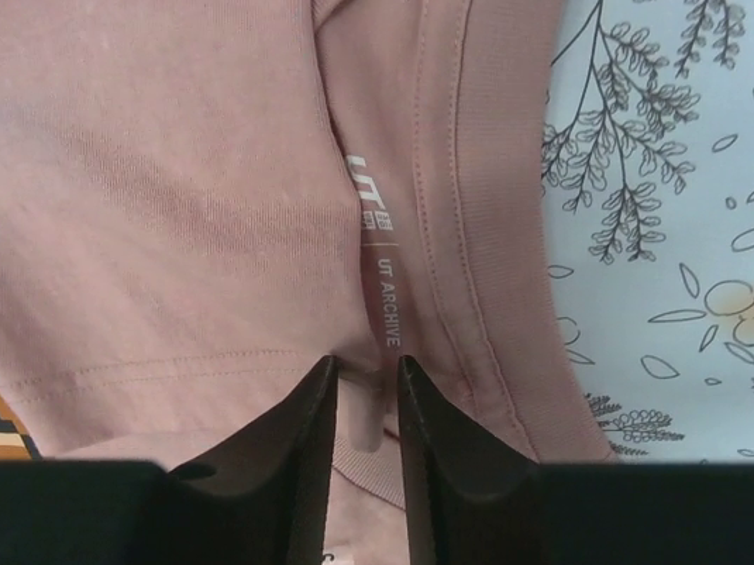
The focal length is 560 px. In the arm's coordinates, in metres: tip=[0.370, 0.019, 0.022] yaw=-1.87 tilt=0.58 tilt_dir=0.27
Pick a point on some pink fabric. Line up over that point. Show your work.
Pink fabric: at (143, 120)
Going straight down, the gripper lands at: (370, 361)
Gap right in the picture ≈ -0.063 m
Gap up in the picture ≈ 0.062 m
Picture right, in the arm's axes = (cos(yaw), sin(yaw)) = (cos(-1.87), sin(-1.87)) = (-0.295, -0.956)
Picture up, in the arm's axes = (-sin(yaw), cos(yaw)) = (0.956, -0.295)
Move = gap right * picture right + gap up * picture up = -0.063 * (-0.295, -0.956) + 0.062 * (0.956, -0.295) = (0.078, 0.042) m
Target = tip + move = (0.370, 0.019) + (0.078, 0.042) = (0.448, 0.061) m
Length of the move = sqrt(0.078^2 + 0.042^2) = 0.089 m
Lined up before moving (within 0.02 m)? 0.089 >= 0.02, so no
